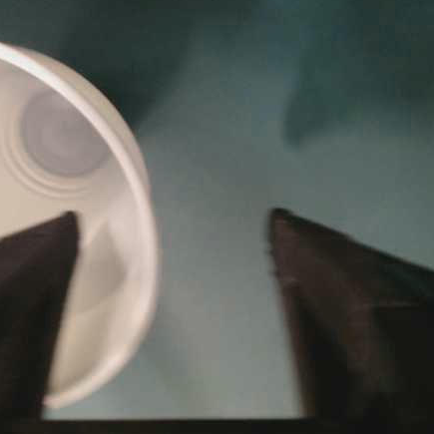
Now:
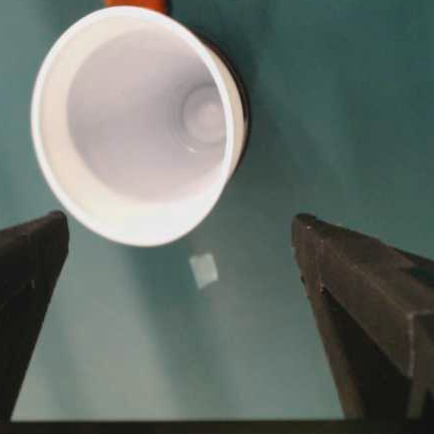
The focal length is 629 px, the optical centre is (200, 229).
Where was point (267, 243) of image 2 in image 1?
[197, 78]
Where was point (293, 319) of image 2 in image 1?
[267, 208]
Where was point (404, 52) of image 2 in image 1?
out of view
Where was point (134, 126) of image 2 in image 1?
out of view
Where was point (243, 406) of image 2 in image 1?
[213, 361]
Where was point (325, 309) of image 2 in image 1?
on the gripper
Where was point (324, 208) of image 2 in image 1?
out of view
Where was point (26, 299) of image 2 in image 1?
on the gripper
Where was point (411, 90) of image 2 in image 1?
out of view
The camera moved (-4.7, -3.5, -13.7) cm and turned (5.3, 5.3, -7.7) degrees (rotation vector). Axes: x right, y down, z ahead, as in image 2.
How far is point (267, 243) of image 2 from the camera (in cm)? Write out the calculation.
In image 1: (197, 78)
Lens distortion: small
Corrected for the turn = (197, 78) rotated by (-5.3, -5.3, 7.7) degrees = (155, 135)
Shift in x = 155 - 267 = -112 px
Pixels from centre = 155 - 200 = -45 px
Depth = (focal length * move right - pixels from centre * move ahead) / shift = (629 * (-4.7) - (-45) * (-13.7)) / (-112) = (-2956.3 - 616.5) / (-112) = -3572.8 / (-112) = 31.9 cm
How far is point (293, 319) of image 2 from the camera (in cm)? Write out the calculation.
In image 1: (267, 208)
Lens distortion: small
Corrected for the turn = (267, 208) rotated by (-5.3, -5.3, 7.7) degrees = (207, 271)
Shift in x = 207 - 293 = -86 px
Pixels from centre = 207 - 200 = 7 px
Depth = (focal length * move right - pixels from centre * move ahead) / shift = (629 * (-4.7) - 7 * (-13.7)) / (-86) = (-2956.3 - (-95.9)) / (-86) = -2860.4 / (-86) = 33.3 cm
